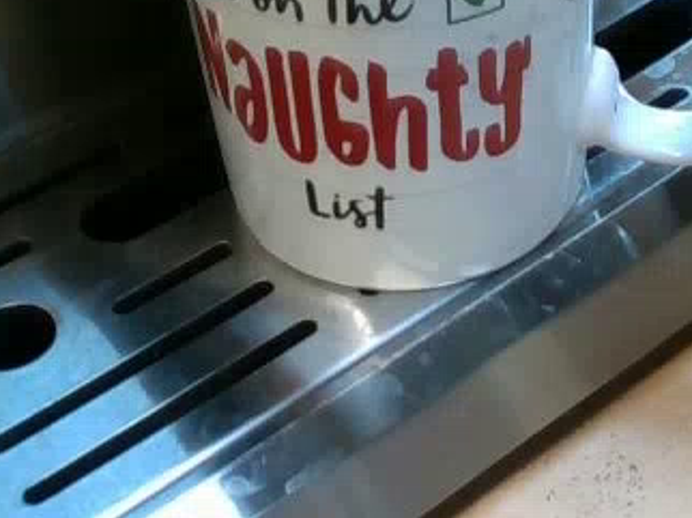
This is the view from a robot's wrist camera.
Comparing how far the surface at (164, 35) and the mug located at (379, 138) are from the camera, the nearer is the mug located at (379, 138).
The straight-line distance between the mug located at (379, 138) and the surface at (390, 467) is 66 millimetres.
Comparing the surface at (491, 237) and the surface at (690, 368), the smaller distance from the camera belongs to the surface at (491, 237).
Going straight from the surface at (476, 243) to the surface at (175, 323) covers 64 millimetres.
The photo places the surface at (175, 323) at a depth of 268 millimetres.
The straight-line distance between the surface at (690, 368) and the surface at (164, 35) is 153 millimetres.
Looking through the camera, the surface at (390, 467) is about 258 millimetres away.
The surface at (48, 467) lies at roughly 245 millimetres from the camera.
